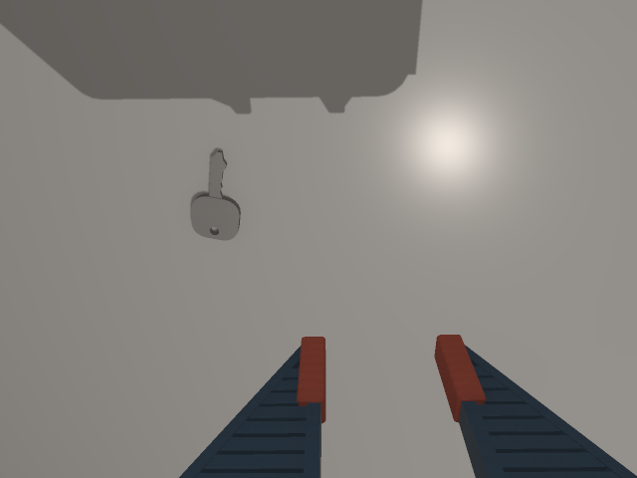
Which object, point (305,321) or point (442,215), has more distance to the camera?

Point (305,321)

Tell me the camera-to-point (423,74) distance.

14.6cm

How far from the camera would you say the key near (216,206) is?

17.4cm

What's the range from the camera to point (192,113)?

15.7cm

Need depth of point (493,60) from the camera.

14.2cm

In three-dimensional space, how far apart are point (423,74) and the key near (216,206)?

9.3cm

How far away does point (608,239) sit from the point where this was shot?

17.5cm

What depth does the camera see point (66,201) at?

18.0cm

